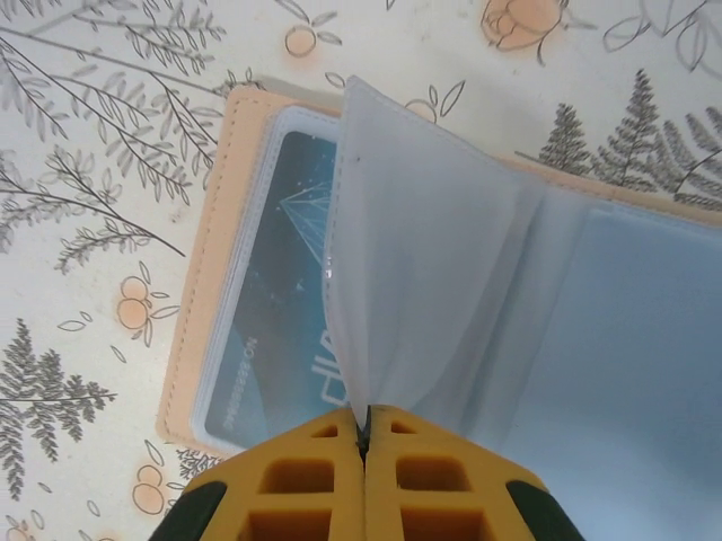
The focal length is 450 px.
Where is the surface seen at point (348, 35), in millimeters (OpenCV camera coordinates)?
(-4, -63, 120)

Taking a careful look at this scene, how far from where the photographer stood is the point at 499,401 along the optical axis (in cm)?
11.7

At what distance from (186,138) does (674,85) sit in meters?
0.130

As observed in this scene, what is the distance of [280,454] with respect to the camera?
0.071 meters

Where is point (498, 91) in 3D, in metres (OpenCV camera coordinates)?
(0.035, -0.046, 0.115)

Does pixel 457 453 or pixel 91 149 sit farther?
pixel 91 149

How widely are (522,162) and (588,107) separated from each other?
0.021 metres

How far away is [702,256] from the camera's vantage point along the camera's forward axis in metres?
0.106

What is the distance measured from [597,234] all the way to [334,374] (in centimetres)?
7.7

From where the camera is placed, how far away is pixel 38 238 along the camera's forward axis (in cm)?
14.0

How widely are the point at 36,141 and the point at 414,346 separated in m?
0.131

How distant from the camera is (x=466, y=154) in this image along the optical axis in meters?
0.113

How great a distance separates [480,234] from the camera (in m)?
0.113

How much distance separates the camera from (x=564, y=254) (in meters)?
0.111

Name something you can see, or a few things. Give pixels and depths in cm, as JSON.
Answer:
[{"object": "soft tan card holder", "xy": [203, 271], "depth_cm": 13.1}, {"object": "flowery worktop", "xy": [90, 113], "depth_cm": 13.3}]

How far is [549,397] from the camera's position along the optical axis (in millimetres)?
115

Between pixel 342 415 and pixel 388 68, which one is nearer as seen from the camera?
pixel 342 415

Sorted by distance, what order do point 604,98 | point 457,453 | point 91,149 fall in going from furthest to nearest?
point 91,149, point 604,98, point 457,453
